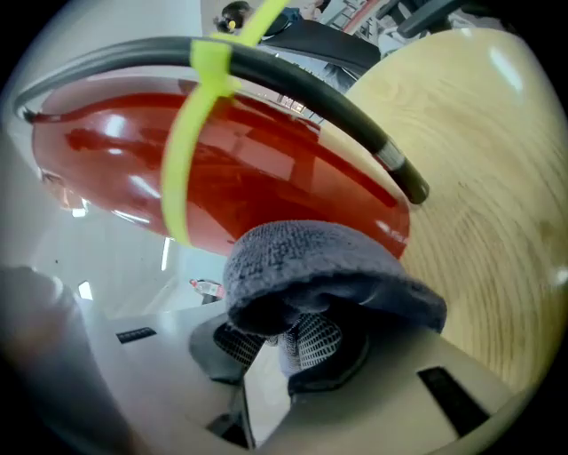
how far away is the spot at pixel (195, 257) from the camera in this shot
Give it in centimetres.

approximately 485.9 cm

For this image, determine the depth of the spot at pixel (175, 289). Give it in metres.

approximately 4.134 m

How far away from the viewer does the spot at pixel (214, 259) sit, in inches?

approximately 198.8 in

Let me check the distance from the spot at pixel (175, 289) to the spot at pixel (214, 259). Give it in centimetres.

approximately 199.7 cm

